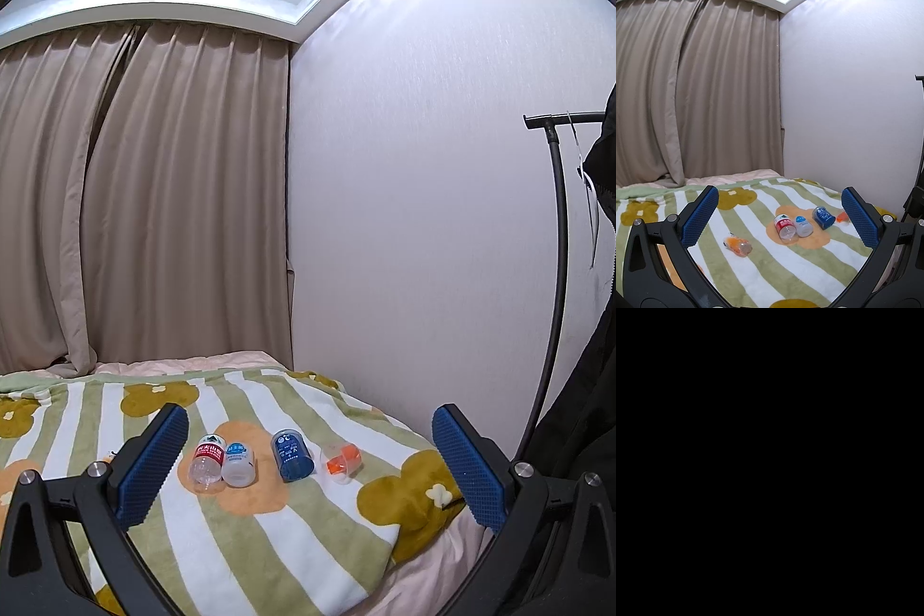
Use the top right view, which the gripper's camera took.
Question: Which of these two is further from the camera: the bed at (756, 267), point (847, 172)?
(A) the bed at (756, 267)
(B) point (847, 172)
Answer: B

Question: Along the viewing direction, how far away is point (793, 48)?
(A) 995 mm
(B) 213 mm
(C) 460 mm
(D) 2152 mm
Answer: A

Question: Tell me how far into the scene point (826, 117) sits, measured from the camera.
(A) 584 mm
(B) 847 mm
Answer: B

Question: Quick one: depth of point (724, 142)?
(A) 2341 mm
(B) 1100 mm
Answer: B

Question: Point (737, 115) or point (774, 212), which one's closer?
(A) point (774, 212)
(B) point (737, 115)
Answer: A

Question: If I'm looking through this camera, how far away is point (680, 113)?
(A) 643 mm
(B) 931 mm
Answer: B

